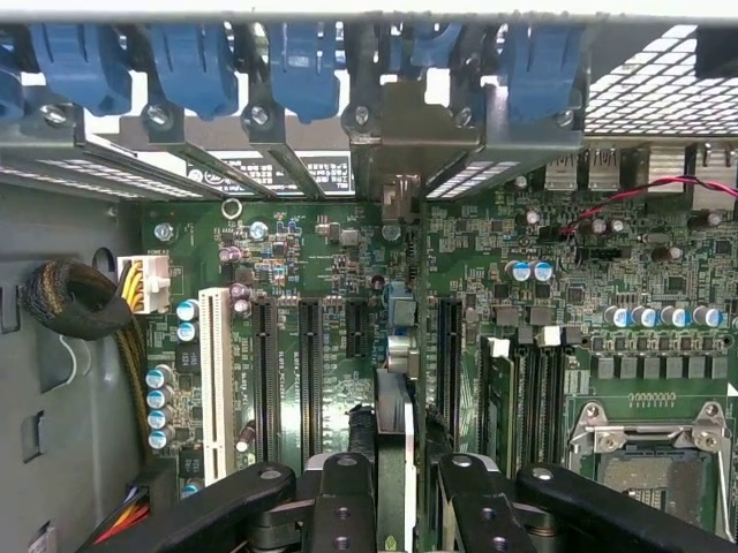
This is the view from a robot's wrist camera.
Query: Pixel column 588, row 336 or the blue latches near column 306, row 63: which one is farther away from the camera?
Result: pixel column 588, row 336
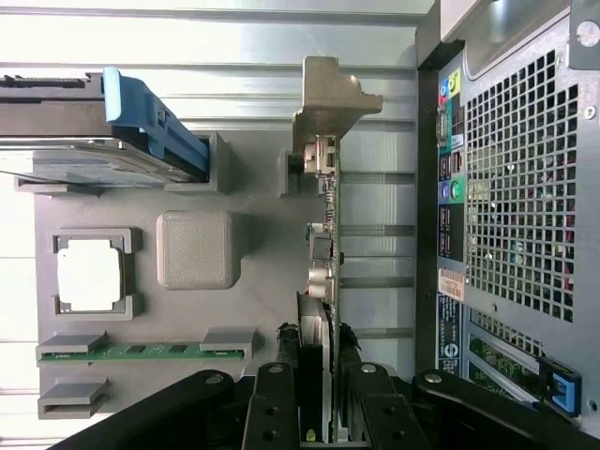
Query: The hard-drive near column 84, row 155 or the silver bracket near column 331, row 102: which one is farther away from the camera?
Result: the hard-drive
